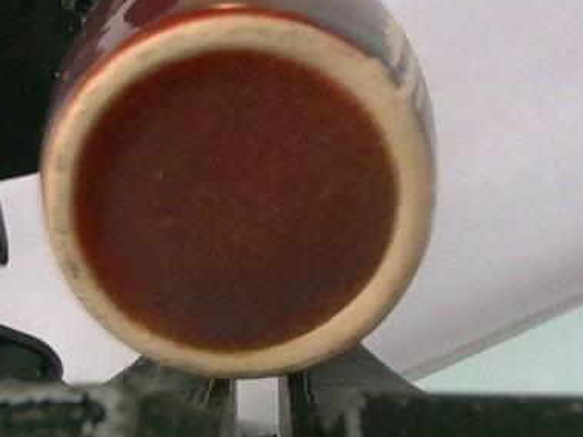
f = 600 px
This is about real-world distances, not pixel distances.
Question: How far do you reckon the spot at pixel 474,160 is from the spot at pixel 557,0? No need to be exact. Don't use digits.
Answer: Twenty-one centimetres.

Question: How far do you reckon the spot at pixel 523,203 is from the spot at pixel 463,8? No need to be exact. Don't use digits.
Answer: Twenty-seven centimetres.

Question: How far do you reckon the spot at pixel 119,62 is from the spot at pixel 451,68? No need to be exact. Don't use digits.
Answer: Seventy centimetres.

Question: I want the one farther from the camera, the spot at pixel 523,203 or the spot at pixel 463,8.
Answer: The spot at pixel 523,203.

